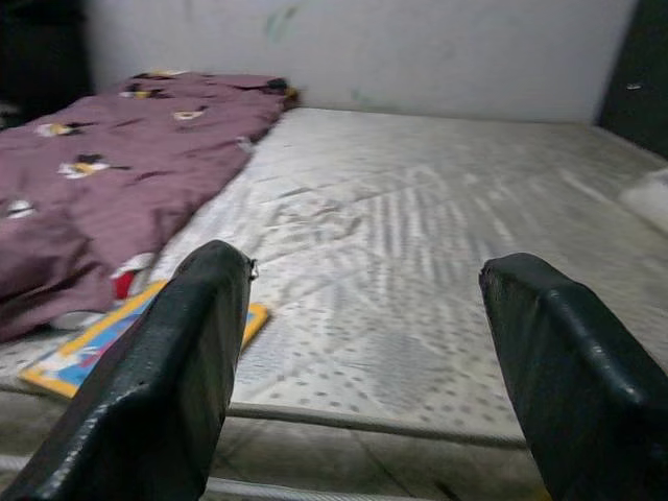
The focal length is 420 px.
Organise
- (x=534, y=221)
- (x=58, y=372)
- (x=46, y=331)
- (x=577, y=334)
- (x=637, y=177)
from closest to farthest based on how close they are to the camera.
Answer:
1. (x=577, y=334)
2. (x=58, y=372)
3. (x=46, y=331)
4. (x=534, y=221)
5. (x=637, y=177)

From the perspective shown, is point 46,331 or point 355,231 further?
point 355,231

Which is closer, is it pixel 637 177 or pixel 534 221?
pixel 534 221

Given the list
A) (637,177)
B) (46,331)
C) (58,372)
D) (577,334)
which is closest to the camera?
(577,334)

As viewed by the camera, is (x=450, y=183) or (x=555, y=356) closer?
(x=555, y=356)

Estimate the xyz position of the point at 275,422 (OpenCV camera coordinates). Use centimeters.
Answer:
(-5.5, 15.7, 37.4)

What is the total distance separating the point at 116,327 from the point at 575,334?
480mm

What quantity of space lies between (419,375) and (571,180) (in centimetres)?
77.6

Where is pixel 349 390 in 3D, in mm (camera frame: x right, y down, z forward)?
(11, 139, 402)

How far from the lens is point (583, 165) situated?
1.094 meters

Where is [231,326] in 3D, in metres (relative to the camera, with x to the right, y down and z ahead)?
(-0.021, 0.016, 0.084)

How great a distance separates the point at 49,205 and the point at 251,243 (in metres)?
0.261

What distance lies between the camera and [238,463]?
0.372 metres

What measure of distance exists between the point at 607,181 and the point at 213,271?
44.57 inches

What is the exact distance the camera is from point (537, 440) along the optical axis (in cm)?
7.6

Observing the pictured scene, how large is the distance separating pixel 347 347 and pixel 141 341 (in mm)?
407

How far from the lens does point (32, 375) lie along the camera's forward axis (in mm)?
385

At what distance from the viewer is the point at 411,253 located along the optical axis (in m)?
0.636

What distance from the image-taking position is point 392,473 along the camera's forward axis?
36.5 cm

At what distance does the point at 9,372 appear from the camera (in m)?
0.406

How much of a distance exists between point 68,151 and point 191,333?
104.0 centimetres

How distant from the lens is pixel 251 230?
2.220ft

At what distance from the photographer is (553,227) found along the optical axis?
750 mm
